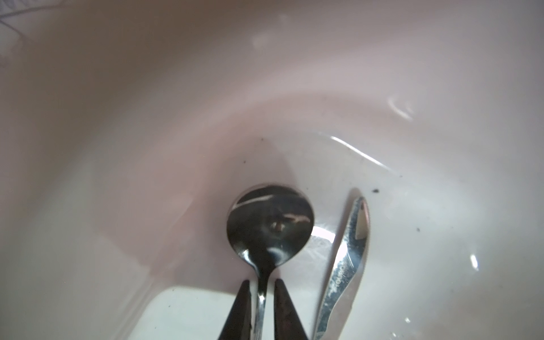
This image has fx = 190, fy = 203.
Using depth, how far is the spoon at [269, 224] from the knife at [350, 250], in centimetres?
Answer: 4.1 centimetres
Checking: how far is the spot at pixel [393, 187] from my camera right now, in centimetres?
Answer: 7.8 centimetres
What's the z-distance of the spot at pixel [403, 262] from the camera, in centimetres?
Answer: 9.2 centimetres
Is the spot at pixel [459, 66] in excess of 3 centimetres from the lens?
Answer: Yep
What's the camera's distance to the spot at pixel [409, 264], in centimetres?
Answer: 9.3 centimetres
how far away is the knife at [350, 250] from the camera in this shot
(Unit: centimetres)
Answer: 8.9 centimetres
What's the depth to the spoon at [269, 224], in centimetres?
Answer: 8.2 centimetres
